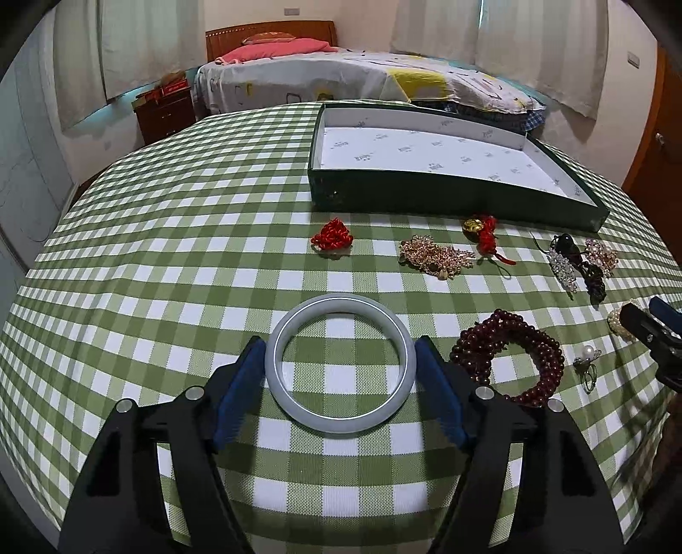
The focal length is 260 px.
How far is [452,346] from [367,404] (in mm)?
53

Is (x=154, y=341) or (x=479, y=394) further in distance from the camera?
(x=154, y=341)

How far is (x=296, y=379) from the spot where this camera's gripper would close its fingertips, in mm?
30

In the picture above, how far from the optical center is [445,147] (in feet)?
0.949

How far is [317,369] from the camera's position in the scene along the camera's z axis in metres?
0.118

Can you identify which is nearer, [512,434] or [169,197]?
[512,434]

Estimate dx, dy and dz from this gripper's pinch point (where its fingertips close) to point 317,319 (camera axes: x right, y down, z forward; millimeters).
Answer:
(-12, -12, 6)

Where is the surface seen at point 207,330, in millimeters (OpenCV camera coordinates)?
(-74, 30, 129)

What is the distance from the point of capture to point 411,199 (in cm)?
18.4

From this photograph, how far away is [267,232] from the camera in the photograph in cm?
18.0

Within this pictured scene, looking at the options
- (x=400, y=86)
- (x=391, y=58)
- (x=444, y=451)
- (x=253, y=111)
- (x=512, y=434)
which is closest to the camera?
(x=512, y=434)

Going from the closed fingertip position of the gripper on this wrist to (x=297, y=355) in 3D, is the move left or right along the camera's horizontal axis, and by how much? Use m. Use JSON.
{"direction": "left", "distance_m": 0.021}

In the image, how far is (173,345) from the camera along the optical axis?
0.398 ft

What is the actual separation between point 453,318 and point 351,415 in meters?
0.076

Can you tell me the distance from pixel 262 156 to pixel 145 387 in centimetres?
25.2

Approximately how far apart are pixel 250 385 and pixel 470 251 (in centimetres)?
16.1

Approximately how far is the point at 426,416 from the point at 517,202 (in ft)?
0.601

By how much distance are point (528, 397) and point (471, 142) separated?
0.345 metres

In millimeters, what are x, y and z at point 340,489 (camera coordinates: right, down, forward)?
(-1, 88, 81)

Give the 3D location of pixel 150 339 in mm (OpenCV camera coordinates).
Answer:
(-113, 38, 122)

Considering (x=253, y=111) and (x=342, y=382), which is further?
(x=253, y=111)

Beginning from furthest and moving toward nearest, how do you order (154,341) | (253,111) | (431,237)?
1. (253,111)
2. (431,237)
3. (154,341)

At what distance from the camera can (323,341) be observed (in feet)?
0.420

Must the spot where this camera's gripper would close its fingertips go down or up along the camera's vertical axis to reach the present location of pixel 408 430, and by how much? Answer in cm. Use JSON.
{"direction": "down", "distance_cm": 3.4}

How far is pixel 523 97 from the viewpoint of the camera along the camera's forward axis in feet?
3.136

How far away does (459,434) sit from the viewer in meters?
0.060

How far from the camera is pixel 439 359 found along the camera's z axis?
0.093m
